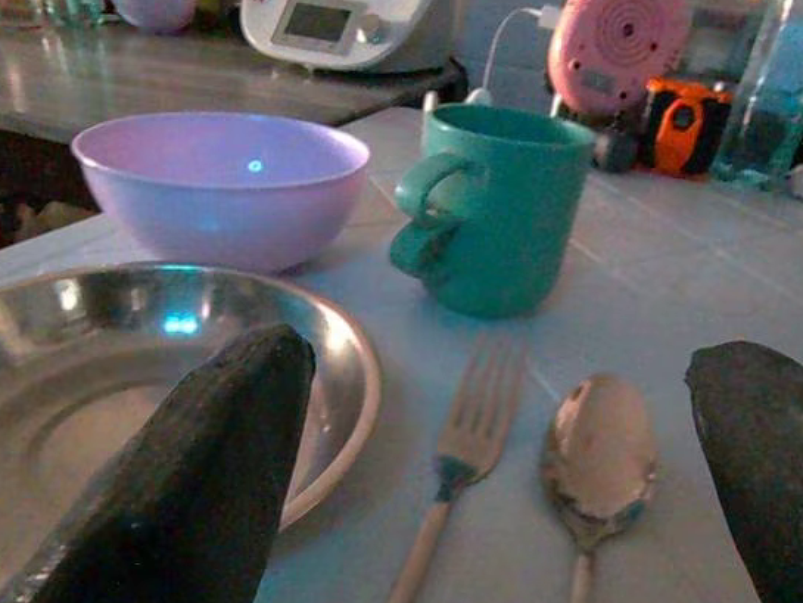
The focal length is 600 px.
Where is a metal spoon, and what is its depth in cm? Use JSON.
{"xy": [600, 459], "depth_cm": 19.4}
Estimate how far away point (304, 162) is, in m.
0.35
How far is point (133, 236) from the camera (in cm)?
27.0
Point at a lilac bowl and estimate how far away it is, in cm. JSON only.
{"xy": [246, 192], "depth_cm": 24.5}
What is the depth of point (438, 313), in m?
0.29
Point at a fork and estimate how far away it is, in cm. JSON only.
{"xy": [485, 403], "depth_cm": 23.5}
